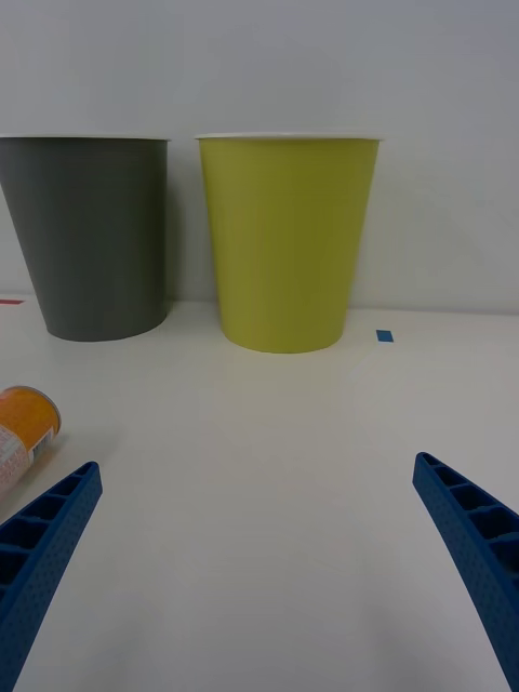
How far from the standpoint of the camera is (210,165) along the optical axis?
0.430 meters

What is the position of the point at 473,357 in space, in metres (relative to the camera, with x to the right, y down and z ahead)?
(0.250, 0.012, 0.490)

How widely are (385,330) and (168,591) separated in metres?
0.432

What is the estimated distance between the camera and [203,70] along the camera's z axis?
20.57 inches

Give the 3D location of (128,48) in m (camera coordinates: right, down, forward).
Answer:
(-0.161, -0.370, 0.520)

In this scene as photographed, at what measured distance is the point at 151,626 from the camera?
0.681 ft

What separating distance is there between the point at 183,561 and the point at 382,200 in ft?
1.662

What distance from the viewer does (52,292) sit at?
0.497 m

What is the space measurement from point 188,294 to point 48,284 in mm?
222

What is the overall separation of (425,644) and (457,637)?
1.7 cm

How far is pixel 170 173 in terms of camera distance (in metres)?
0.583

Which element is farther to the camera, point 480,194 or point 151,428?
point 480,194

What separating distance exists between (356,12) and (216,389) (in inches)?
18.02

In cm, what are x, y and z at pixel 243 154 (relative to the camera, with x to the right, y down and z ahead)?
(-1.3, -18.1, 39.6)

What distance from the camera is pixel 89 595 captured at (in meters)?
0.222

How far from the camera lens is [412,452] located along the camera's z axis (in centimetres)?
33.2

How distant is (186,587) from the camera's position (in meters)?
0.227

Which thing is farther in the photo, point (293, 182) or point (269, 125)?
point (269, 125)

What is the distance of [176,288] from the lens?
2.178ft

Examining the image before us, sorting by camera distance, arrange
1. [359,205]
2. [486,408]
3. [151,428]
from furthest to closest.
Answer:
[359,205] → [486,408] → [151,428]

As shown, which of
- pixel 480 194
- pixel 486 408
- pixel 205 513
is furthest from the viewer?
pixel 480 194

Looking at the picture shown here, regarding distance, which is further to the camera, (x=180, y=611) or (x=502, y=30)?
(x=502, y=30)

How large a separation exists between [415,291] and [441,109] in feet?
0.776
